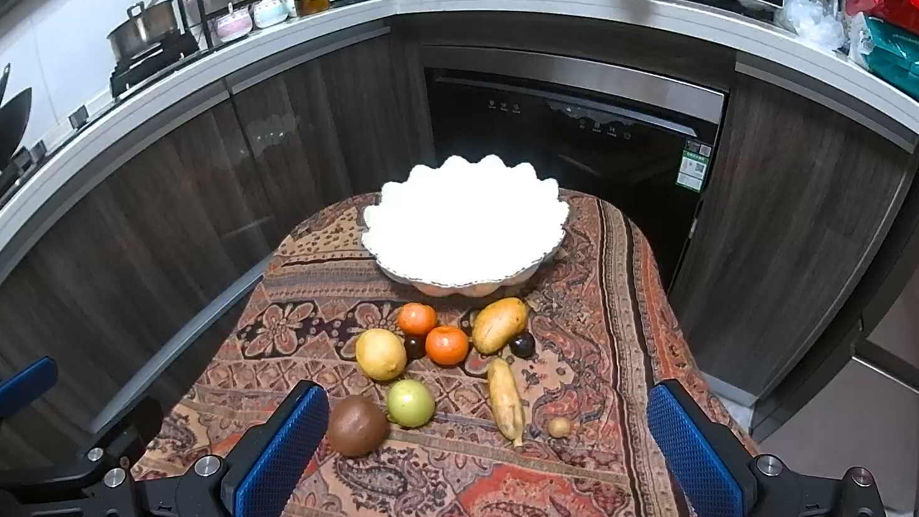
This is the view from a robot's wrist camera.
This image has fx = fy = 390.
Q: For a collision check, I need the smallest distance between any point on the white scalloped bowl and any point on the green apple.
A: 11 cm
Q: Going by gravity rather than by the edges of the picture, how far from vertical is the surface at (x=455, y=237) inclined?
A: 87°
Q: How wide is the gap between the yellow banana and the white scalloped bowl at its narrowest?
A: 7 cm
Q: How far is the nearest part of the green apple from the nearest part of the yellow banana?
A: 6 cm
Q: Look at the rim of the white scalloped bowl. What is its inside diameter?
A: 26 cm
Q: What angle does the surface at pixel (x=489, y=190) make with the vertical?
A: 49°
